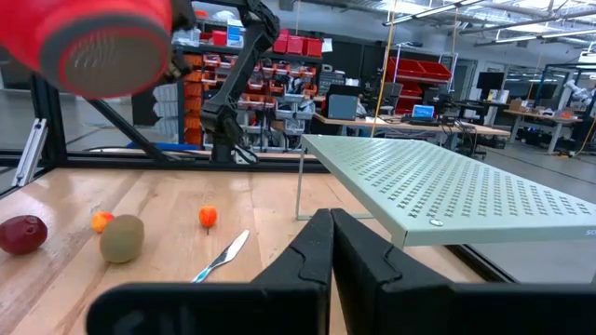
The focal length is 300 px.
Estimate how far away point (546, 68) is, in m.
5.120
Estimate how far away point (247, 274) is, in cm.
37.7
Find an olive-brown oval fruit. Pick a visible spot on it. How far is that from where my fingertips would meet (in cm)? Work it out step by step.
Where the fingertips would meet: pixel (328, 219), depth ≈ 10.9 cm
Olive-brown oval fruit: pixel (121, 242), depth ≈ 36.0 cm
Forward = object depth - fingertip depth = 36.0 - 10.9 = 25.1 cm
Right of the fingertips ≈ -22.7 cm
Down from the fingertips ≈ 7.1 cm
Total distance = sqrt(forward^2 + right^2 + down^2) = sqrt(25.1^2 + (-22.7)^2 + 7.1^2) = 34.6 cm
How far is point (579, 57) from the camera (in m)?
5.036
